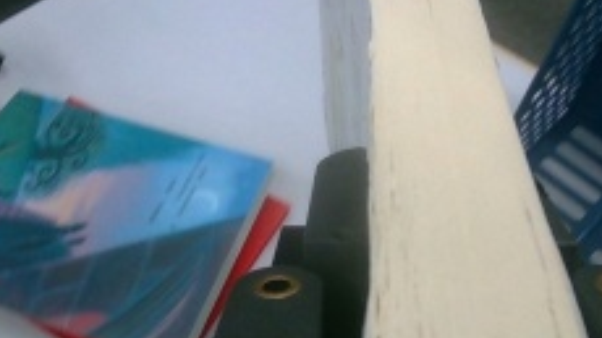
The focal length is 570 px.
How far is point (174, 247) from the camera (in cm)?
41.2
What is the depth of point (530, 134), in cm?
46.0
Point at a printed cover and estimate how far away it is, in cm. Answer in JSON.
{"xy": [82, 221], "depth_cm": 42.3}
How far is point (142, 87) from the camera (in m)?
0.553
